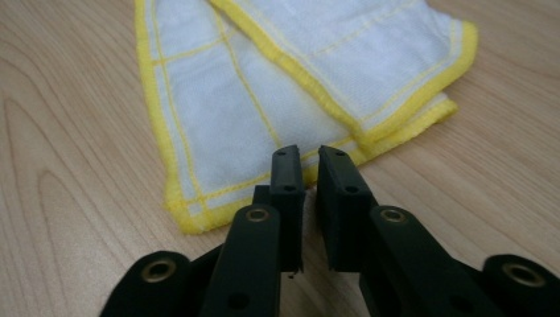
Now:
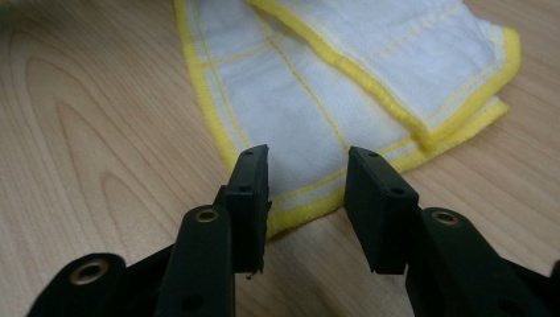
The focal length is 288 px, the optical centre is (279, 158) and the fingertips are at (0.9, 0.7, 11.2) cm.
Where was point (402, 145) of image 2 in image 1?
[340, 144]
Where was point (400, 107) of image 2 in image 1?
[336, 106]
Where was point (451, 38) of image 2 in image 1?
[401, 34]
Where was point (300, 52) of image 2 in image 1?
[245, 48]
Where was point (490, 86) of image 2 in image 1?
[435, 84]
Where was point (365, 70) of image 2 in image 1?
[303, 68]
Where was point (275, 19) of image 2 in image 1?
[224, 14]
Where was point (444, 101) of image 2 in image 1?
[386, 99]
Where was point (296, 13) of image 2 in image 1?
[244, 9]
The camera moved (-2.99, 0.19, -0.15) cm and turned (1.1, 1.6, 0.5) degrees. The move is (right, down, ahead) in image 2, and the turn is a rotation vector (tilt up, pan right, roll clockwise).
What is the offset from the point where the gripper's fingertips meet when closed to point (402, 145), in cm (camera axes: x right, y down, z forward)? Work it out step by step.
Same point in image 1: (340, 144)
Lens distortion: small
Corrected for the turn = (340, 144) rotated by (-1.1, -1.6, -0.5) degrees = (332, 149)
Parallax in x = 332 - 402 = -70 px
Pixels from centre = 332 - 279 = 53 px
Depth = (focal length * move right - pixels from centre * move ahead) / parallax = (288 * (-2.99) - 53 * (-0.15)) / (-70) = (-861.12 - (-7.95)) / (-70) = -853.17 / (-70) = 12.2 cm
Right of the camera = (x - centre x) * depth / focal length = (402 - 279) * 12.2 / 288 = 5.2 cm
Down from the camera = (y - centre y) * depth / focal length = (145 - 158) * 12.2 / 288 = -0.6 cm
Offset = (right, down, depth) - fingertips = (5.2, -0.6, 12.2) - (0.9, 0.7, 11.2) = (4.3, -1.3, 1.0) cm
If I closed now, would that point be between the fingertips? maybe
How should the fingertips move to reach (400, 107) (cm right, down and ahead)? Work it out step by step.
Same point in image 1: (336, 106)
Lens distortion: small
Corrected for the turn = (336, 106) rotated by (-1.1, -1.6, -0.5) degrees = (327, 111)
Parallax in x = 327 - 400 = -73 px
Pixels from centre = 327 - 279 = 48 px
Depth = (focal length * move right - pixels from centre * move ahead) / parallax = (288 * (-2.99) - 48 * (-0.15)) / (-73) = (-861.12 - (-7.2)) / (-73) = -853.92 / (-73) = 11.7 cm
Right of the camera = (x - centre x) * depth / focal length = (400 - 279) * 11.7 / 288 = 4.9 cm
Down from the camera = (y - centre y) * depth / focal length = (107 - 158) * 11.7 / 288 = -2.1 cm
Offset = (right, down, depth) - fingertips = (4.9, -2.1, 11.7) - (0.9, 0.7, 11.2) = (4.0, -2.8, 0.5) cm
If I closed now, would that point be between the fingertips? no
